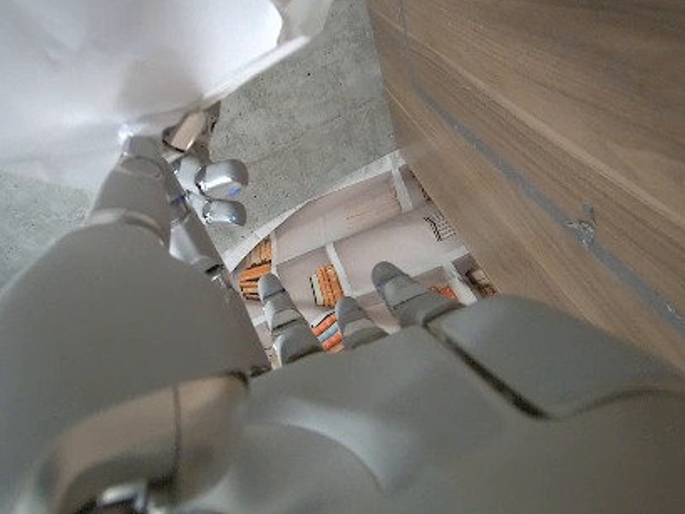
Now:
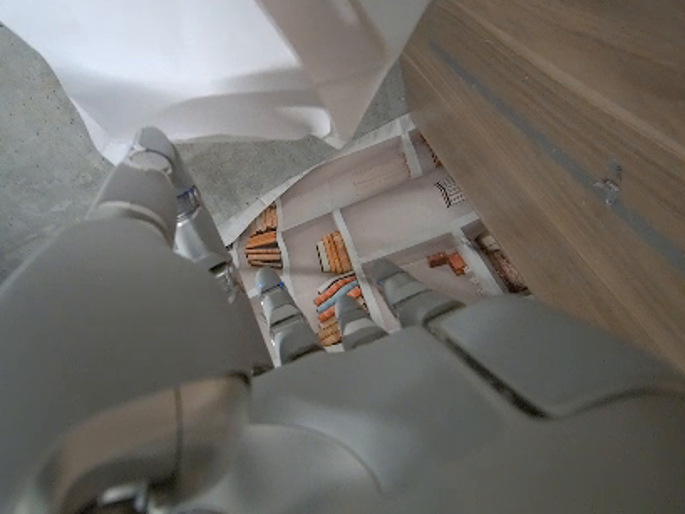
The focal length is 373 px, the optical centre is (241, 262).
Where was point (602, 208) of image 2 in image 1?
[579, 247]
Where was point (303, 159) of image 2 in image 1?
[297, 194]
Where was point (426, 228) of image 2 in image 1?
[417, 261]
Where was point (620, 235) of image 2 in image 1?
[598, 274]
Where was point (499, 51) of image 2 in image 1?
[476, 96]
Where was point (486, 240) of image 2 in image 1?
[476, 274]
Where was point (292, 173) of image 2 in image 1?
[286, 207]
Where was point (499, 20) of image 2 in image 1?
[474, 69]
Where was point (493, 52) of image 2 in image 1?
[470, 97]
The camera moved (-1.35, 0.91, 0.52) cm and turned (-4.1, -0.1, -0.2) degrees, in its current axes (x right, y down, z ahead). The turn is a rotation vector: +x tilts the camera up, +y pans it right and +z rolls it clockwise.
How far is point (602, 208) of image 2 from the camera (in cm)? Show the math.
In image 1: (579, 247)
Lens distortion: small
Corrected for the turn = (579, 247) rotated by (4.1, 0.1, 0.2) degrees = (582, 221)
Disparity in x = 582 - 602 = -20 px
Pixels from centre = 582 - 241 = 341 px
Depth = (focal length * move right - pixels from centre * move ahead) / disparity = (373 * (-1.35) - 341 * 0.52) / (-20) = (-503.55 - 177.32) / (-20) = -680.87 / (-20) = 34.0 cm
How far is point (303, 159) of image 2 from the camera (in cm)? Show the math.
In image 1: (297, 194)
Lens distortion: small, but non-square pixels can throw off triangulation
Depth by eye ~ 102.1 cm
